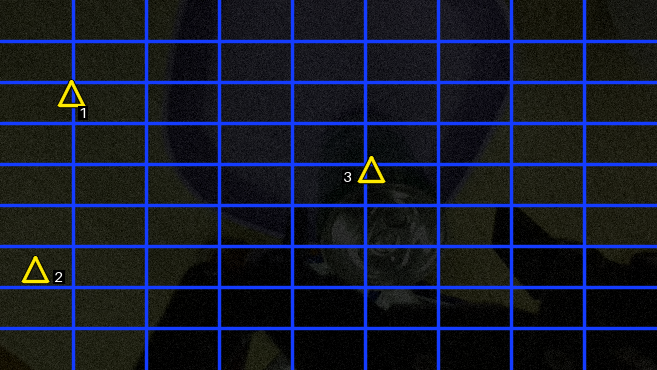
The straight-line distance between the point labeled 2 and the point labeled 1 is 16 cm.
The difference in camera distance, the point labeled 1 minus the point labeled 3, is 8 cm.
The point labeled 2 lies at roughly 30 cm from the camera.
